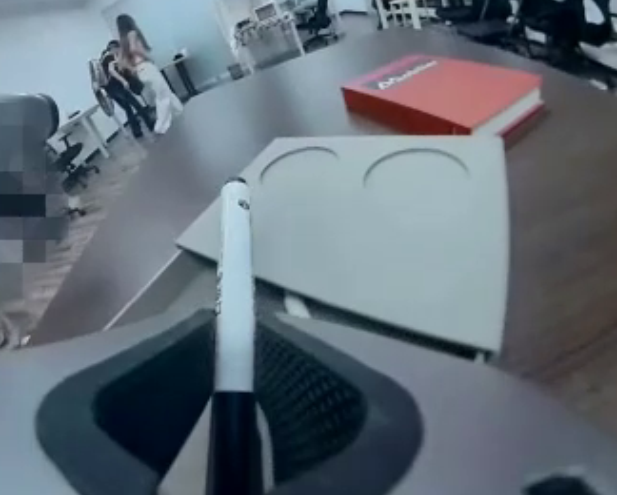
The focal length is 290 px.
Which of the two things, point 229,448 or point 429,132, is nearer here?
point 229,448

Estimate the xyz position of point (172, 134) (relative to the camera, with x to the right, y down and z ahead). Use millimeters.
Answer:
(-335, -277, 626)

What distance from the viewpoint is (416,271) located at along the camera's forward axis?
0.163 m

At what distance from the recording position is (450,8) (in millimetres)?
1889

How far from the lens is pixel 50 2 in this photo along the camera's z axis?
7.856 ft

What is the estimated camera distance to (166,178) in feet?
1.470

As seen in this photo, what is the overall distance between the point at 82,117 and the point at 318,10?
410.9 cm

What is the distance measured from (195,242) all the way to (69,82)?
5.311 meters

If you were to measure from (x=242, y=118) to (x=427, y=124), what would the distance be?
0.388 meters

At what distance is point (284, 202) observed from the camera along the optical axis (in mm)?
234

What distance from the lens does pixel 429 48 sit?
0.550 m

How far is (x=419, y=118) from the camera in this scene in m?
0.314

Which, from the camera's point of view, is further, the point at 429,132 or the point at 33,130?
the point at 429,132

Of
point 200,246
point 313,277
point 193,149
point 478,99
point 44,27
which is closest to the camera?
point 313,277

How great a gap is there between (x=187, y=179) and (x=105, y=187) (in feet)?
9.826

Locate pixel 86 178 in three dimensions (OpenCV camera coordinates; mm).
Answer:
(-2959, -829, 3070)

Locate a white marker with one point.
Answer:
(235,246)

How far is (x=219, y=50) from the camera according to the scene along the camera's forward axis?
4283 mm
